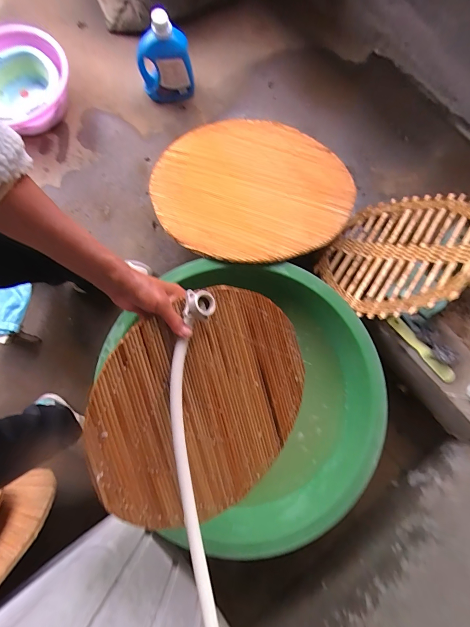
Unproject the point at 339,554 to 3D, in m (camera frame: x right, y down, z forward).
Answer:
(0.282, 0.651, 0.874)

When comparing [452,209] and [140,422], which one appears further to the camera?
[452,209]

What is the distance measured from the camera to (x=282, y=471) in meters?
0.92

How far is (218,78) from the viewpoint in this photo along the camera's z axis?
123.3cm

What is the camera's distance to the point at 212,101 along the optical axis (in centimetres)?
131.1

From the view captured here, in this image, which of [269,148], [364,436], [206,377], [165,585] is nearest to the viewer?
[206,377]

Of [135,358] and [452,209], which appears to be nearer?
[135,358]

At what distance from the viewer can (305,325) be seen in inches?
37.56

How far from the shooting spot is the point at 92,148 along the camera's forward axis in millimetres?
1223

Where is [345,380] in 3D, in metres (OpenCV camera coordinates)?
(0.315, 0.191, 0.919)

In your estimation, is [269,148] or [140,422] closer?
[140,422]

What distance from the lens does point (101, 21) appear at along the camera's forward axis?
4.396 ft

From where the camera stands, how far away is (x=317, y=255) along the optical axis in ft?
3.44

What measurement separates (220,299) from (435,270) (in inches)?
25.74

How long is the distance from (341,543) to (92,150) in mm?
1537

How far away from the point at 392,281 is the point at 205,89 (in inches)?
41.33

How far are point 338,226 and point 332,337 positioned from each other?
0.32 metres

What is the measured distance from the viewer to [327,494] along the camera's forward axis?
2.760 feet

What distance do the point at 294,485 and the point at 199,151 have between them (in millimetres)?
1083

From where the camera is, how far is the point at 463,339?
91.5cm

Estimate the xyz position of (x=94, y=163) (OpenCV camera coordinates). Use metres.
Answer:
(-0.522, -0.559, 1.202)

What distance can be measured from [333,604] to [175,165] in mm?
1302

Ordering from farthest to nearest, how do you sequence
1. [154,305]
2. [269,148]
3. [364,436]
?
1. [269,148]
2. [364,436]
3. [154,305]
